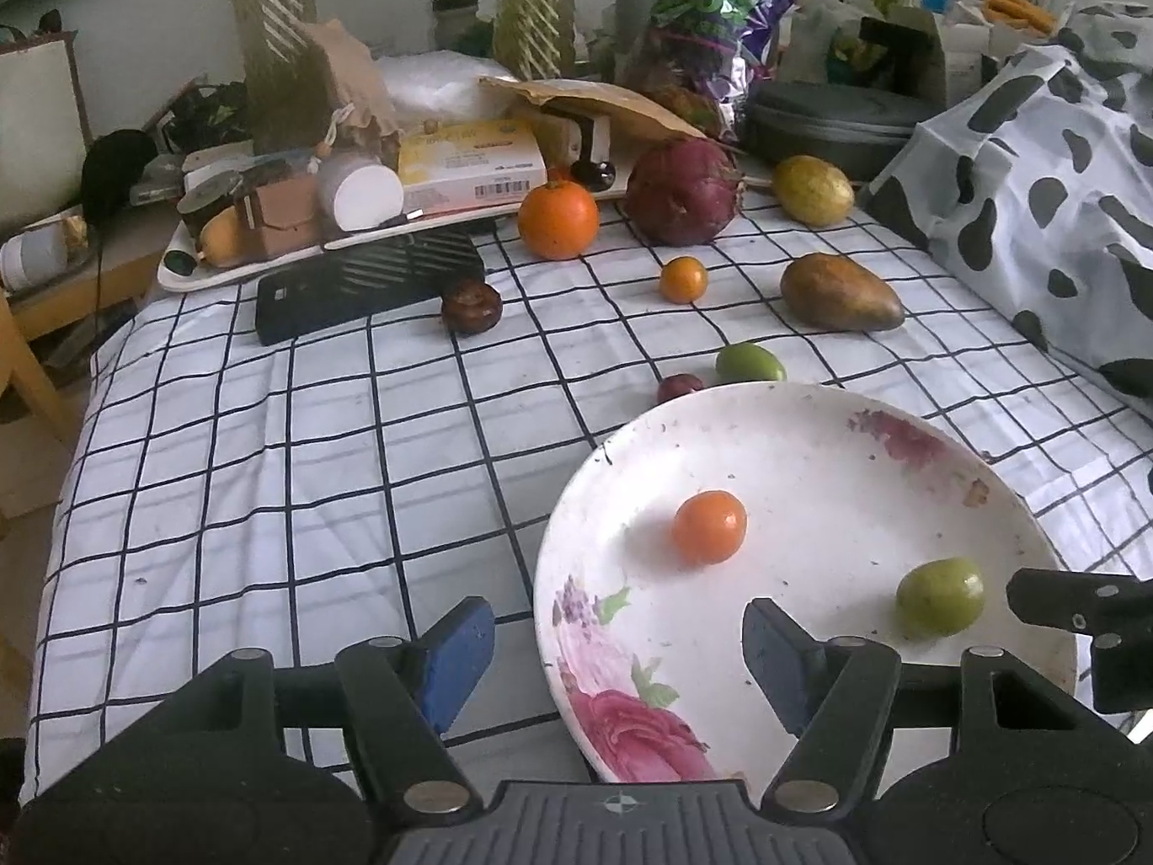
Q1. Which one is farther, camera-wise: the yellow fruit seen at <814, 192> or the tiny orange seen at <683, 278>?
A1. The yellow fruit.

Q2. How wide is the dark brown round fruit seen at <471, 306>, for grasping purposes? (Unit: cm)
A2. I'd put it at 3.3 centimetres.

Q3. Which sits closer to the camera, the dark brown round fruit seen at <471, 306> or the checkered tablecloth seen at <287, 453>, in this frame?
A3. The checkered tablecloth is closer to the camera.

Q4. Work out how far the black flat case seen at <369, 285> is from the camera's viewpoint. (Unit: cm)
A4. Close to 34.6 centimetres.

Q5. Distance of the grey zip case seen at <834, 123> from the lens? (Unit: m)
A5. 0.430 metres from the camera.

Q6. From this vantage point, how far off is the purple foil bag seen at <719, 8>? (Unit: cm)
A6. 42.3 centimetres, roughly.

